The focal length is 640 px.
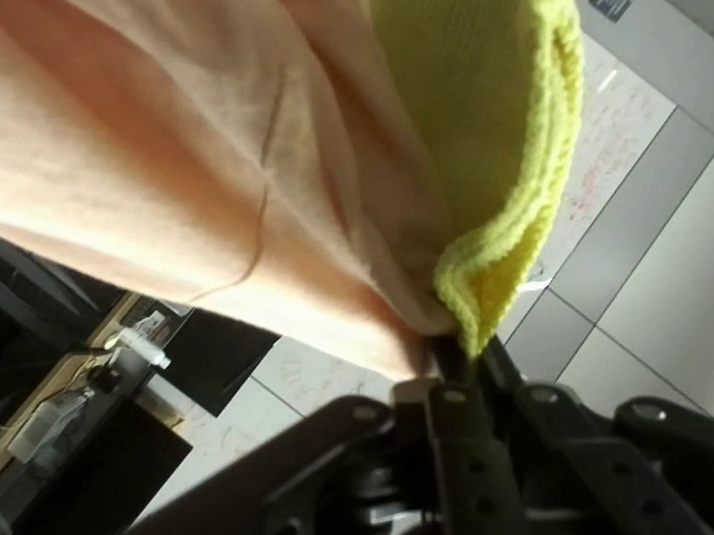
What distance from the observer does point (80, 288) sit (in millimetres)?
2508

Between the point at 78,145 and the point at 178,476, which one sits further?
the point at 178,476

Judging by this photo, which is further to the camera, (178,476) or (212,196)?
(178,476)

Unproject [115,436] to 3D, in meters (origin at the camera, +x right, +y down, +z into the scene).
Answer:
(-0.947, 0.662, 2.476)

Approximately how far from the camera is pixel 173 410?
2588 mm

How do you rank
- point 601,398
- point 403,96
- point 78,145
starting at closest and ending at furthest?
point 78,145
point 403,96
point 601,398

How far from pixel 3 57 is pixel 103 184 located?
1.23 inches

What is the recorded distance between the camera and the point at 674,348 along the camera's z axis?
2815 millimetres

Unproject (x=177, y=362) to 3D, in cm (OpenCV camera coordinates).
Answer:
(-70.0, 36.9, 247.0)

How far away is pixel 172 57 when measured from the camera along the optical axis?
0.142m

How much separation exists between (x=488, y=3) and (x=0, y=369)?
2.543m

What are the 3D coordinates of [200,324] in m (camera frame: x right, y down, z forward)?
(-0.612, 0.224, 2.489)

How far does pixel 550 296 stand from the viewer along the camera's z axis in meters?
2.837

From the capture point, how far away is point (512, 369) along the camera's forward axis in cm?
14.3

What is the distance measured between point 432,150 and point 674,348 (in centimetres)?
301.4

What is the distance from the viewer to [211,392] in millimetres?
2455

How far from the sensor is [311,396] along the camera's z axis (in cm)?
264.0

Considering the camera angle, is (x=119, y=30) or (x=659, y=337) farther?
(x=659, y=337)

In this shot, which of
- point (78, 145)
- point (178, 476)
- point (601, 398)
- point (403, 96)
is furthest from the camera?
point (601, 398)

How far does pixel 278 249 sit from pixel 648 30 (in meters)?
3.320

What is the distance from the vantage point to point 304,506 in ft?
0.328

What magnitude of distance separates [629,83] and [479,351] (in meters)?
3.175
